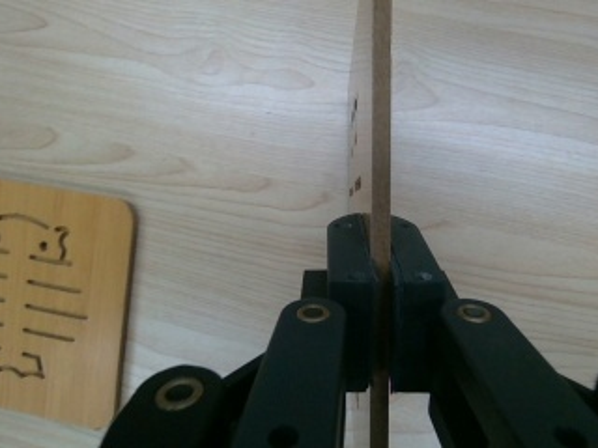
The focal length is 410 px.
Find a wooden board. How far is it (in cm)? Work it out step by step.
Position in the image: (38, 239)
Edges: (18, 408), (38, 185)
Size in pixels = sqrt((38 - 18)^2 + (408 - 185)^2) = 224 px
Physical size ≈ 13.7 cm
Depth = focal length * physical size / size in pixels = 410 * 13.7 / 224 = 25.1 cm
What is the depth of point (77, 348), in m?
0.239
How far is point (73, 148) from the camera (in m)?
0.239
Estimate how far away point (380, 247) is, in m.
0.082
